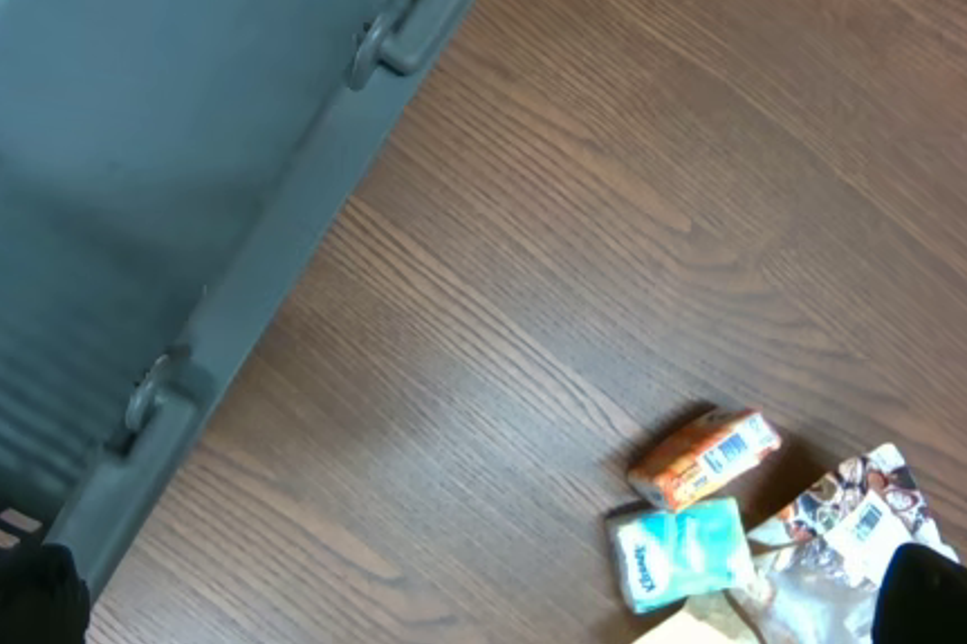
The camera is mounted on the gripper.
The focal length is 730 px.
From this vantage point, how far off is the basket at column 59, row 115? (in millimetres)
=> 407 mm
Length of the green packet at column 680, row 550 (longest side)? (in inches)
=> 3.0 in
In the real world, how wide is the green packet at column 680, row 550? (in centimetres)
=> 4.9 cm
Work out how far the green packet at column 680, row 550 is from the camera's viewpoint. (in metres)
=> 0.425 m
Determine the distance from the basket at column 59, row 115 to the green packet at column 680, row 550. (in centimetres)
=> 43.4 cm
